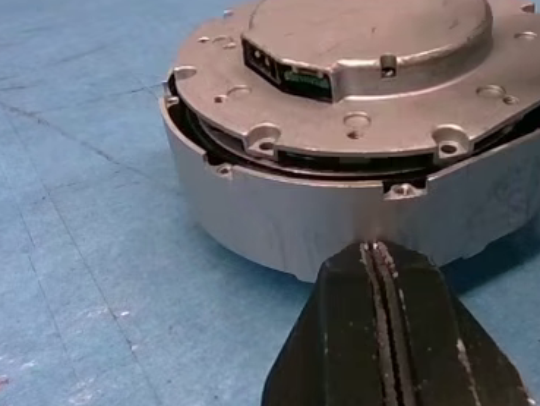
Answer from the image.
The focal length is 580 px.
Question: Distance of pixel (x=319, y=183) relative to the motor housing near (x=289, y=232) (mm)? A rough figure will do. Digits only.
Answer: 14

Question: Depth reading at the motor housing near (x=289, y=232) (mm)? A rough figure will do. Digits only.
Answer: 108

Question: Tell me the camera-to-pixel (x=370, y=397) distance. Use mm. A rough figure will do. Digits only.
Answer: 63

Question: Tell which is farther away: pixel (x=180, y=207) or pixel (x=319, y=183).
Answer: pixel (x=180, y=207)

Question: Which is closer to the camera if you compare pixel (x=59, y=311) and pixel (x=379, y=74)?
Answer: pixel (x=379, y=74)

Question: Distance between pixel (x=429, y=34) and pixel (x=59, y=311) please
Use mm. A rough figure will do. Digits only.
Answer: 100

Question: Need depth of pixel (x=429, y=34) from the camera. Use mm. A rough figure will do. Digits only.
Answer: 109

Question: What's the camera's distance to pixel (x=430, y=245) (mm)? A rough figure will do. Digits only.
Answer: 108

